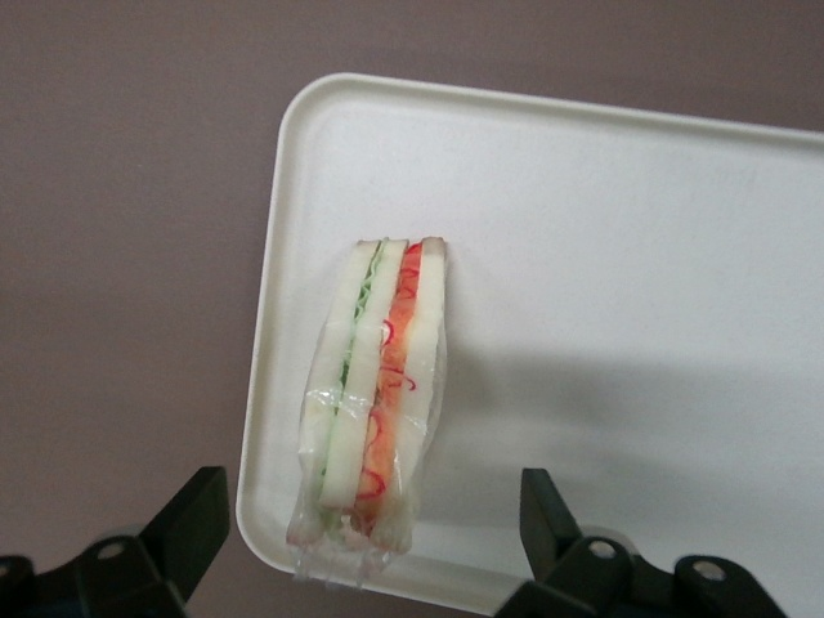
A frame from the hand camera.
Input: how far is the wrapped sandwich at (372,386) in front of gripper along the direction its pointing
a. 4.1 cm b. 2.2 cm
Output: a
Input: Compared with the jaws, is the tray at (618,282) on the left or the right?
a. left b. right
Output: b
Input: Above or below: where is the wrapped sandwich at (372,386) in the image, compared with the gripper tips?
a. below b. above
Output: b
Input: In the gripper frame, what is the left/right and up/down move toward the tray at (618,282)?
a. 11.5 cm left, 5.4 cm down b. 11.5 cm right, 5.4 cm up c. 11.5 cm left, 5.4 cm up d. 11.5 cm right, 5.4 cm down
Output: b
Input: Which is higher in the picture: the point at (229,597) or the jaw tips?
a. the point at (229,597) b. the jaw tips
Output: b
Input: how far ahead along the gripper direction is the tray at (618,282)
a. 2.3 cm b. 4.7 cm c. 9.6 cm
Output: c
